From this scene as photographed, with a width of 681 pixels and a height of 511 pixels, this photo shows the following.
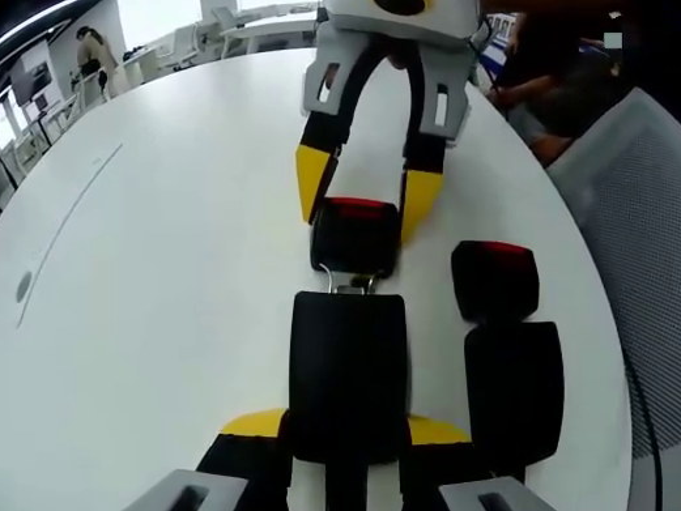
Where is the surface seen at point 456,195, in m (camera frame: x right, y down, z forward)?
(0.094, -0.050, 0.208)

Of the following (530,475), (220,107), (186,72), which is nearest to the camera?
(530,475)

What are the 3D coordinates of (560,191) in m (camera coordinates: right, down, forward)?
(0.260, -0.084, 0.248)

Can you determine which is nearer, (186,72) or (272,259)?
(272,259)

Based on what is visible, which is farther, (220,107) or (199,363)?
(220,107)

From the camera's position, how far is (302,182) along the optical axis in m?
0.167

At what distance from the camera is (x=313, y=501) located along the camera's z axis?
9.0 cm

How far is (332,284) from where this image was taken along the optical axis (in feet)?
0.509

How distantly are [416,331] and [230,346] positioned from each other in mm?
101

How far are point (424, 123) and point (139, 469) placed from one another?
0.839 ft

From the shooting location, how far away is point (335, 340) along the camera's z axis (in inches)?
4.15

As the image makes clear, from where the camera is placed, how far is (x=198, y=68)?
50.3 cm

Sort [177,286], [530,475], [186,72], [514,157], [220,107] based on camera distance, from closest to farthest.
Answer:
[530,475]
[177,286]
[514,157]
[220,107]
[186,72]

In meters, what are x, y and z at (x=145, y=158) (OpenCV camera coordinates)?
(-0.223, -0.118, 0.249)

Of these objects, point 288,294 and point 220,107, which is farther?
point 220,107

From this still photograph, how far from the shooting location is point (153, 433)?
101 mm

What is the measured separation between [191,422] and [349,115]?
0.196m

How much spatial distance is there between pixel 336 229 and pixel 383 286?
0.140ft

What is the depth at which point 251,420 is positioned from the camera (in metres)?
0.085

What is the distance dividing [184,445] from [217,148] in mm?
255

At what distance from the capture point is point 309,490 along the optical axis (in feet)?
0.305

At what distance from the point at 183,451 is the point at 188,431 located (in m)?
0.012

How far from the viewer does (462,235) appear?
0.600ft
